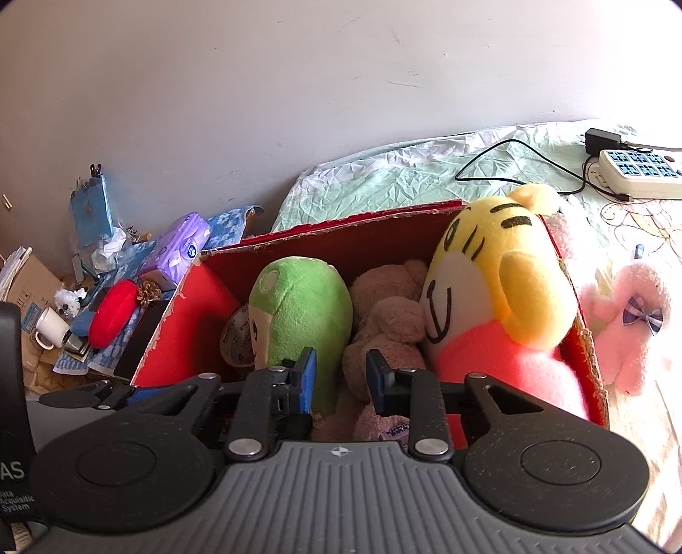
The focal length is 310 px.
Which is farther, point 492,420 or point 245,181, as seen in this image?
point 245,181

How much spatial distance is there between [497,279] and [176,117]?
0.724m

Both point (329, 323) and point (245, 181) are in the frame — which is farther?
point (245, 181)

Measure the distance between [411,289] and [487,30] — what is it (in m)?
0.513

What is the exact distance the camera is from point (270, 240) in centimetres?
25.7

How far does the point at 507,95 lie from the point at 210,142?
2.052 feet

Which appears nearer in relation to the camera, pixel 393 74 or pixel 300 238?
pixel 300 238

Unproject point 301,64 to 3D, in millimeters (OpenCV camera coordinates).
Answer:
(-73, -391, 490)

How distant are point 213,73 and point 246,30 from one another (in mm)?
117

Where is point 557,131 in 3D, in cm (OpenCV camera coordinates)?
(39.6, -26.5, 43.5)

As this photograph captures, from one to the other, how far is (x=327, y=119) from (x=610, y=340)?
22.75 inches

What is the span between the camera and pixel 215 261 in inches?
11.02

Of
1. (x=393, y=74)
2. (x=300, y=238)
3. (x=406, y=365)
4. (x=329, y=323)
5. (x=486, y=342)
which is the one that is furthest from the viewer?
(x=393, y=74)

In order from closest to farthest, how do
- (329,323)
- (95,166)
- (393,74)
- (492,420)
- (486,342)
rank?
(492,420)
(486,342)
(329,323)
(393,74)
(95,166)

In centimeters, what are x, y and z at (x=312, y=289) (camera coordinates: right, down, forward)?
(-1.7, 0.8, 19.2)

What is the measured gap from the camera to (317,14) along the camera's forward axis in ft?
1.357

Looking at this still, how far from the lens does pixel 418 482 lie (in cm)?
4.7

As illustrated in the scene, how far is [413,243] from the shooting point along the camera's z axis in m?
0.228

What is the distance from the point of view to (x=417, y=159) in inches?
20.80

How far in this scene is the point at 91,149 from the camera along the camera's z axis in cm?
64.1

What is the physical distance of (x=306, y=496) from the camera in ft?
0.146

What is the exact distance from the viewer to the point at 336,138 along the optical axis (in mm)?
594

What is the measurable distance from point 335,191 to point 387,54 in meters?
0.273
